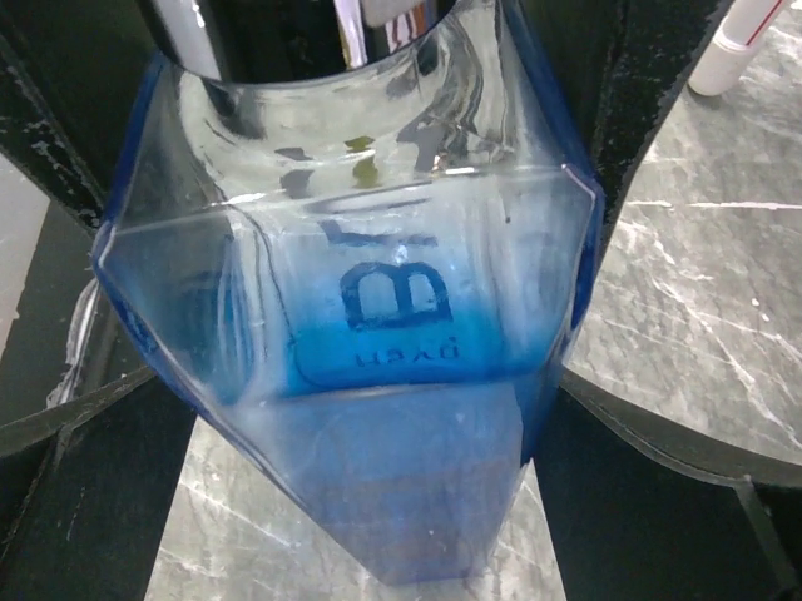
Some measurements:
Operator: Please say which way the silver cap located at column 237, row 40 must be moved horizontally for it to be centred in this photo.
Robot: right
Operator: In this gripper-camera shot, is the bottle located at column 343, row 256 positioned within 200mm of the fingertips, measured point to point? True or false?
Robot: true
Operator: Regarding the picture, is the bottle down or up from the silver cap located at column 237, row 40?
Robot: down
